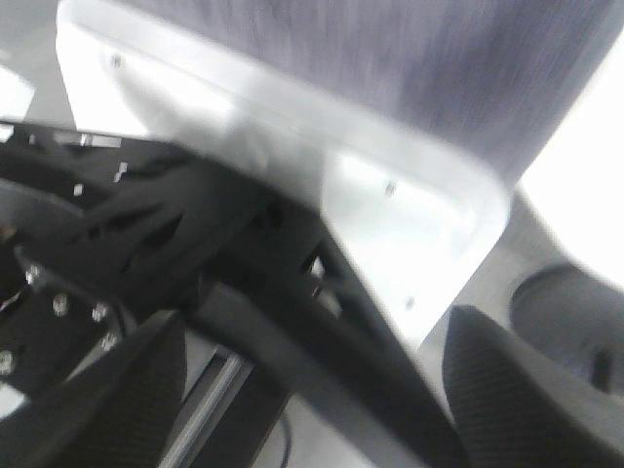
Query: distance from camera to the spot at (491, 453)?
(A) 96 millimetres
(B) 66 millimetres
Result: A
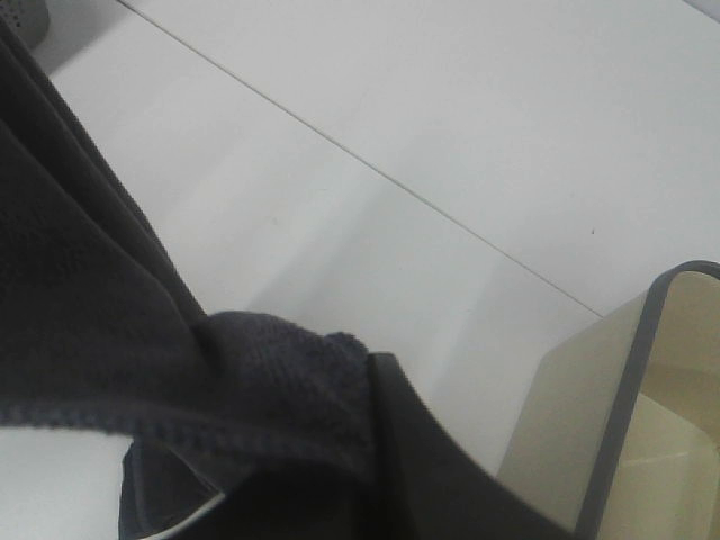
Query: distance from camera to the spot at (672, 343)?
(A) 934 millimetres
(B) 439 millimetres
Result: B
